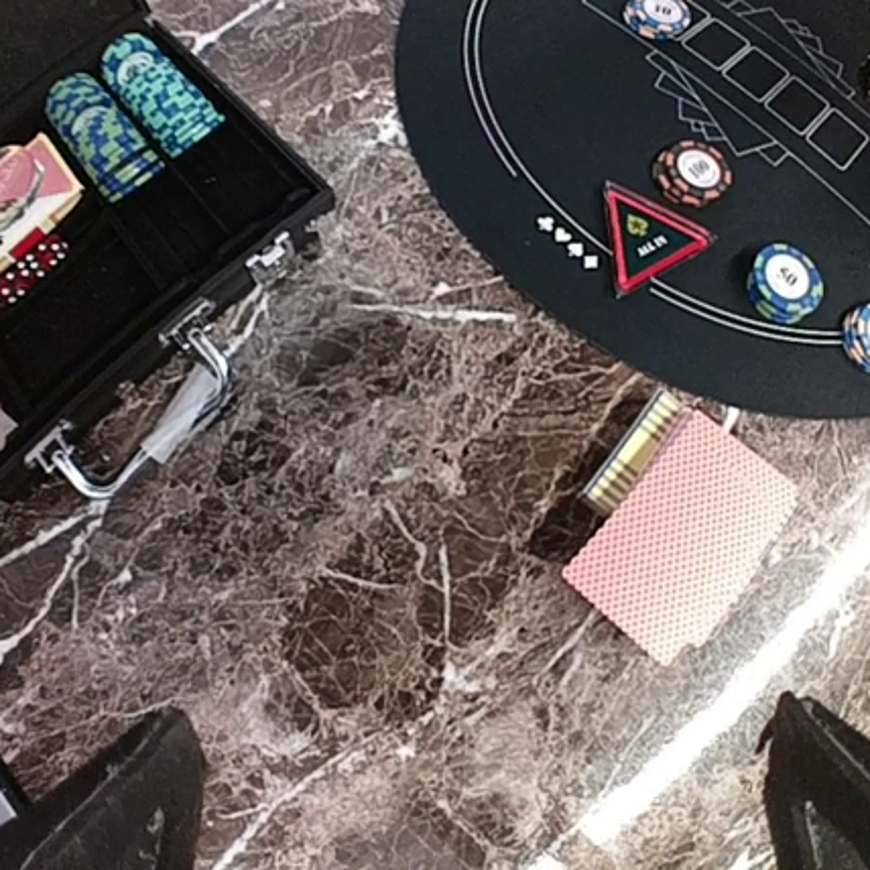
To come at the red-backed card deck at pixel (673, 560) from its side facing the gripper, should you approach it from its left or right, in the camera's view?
Left.
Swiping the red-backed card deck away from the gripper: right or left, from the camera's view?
Right.
